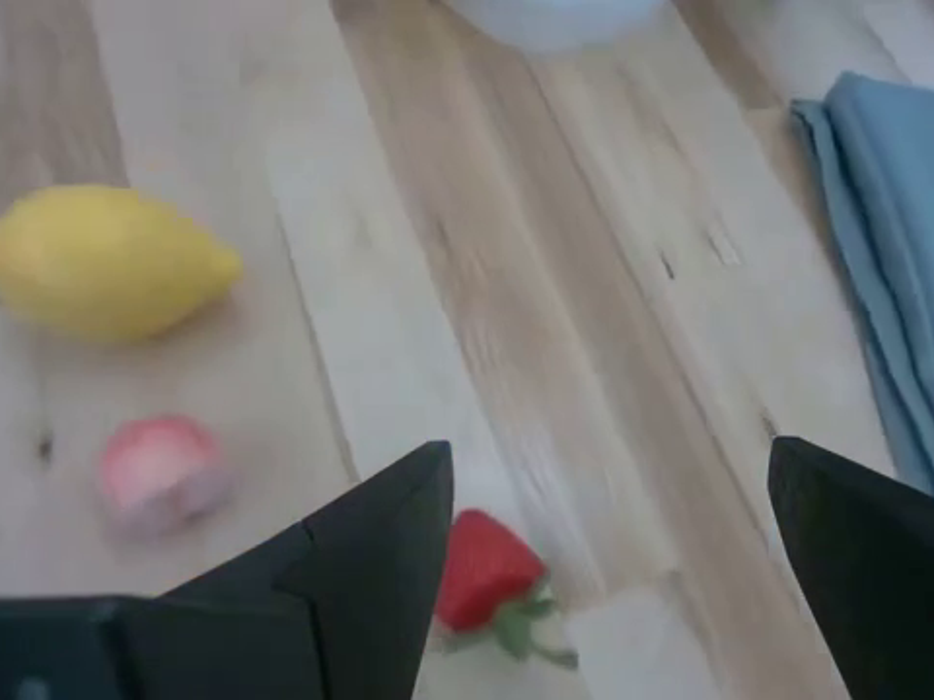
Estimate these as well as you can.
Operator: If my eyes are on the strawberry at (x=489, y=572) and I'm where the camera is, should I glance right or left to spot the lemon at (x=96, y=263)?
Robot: left
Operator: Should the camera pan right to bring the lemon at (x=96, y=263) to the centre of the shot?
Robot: no
